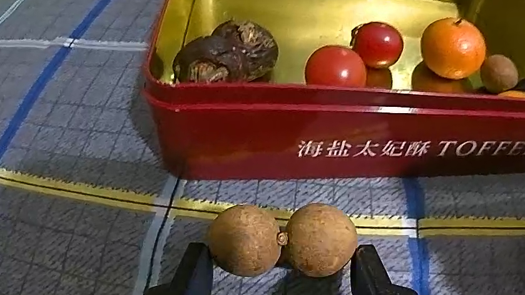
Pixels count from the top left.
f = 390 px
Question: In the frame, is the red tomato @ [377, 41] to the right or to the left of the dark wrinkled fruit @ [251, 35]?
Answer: Right.

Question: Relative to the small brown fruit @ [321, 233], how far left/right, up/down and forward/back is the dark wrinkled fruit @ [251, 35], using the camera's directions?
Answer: 27 millimetres left / 83 millimetres up / 78 millimetres forward.

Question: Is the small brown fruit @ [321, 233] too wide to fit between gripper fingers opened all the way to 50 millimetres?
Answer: No.

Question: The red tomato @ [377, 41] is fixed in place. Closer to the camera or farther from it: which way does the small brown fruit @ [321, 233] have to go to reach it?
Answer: Farther.

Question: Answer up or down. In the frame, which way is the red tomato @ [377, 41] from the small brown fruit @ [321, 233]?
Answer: Up.

